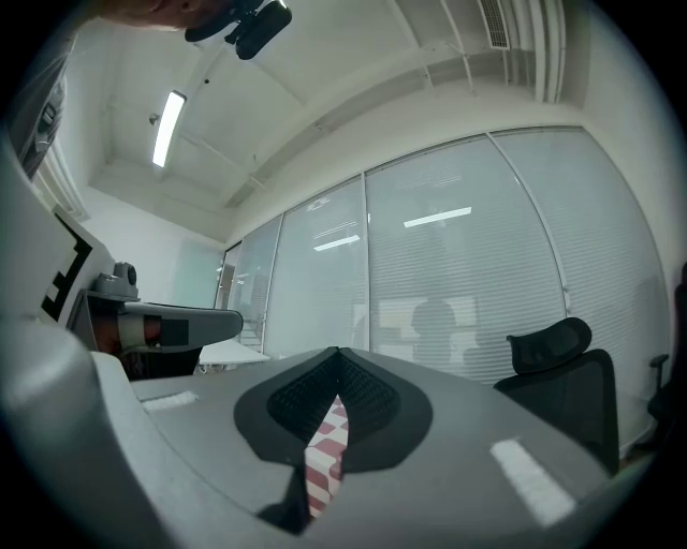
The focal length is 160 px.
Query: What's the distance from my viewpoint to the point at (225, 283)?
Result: 99.3 in
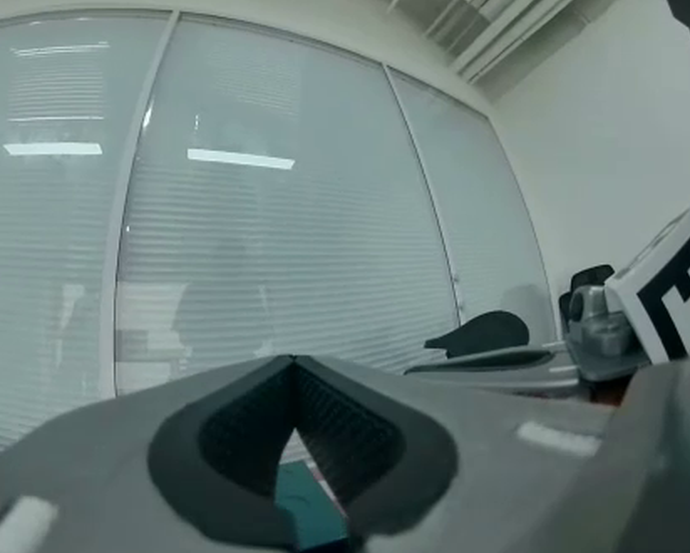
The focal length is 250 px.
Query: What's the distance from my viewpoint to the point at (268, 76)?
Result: 27.2 in
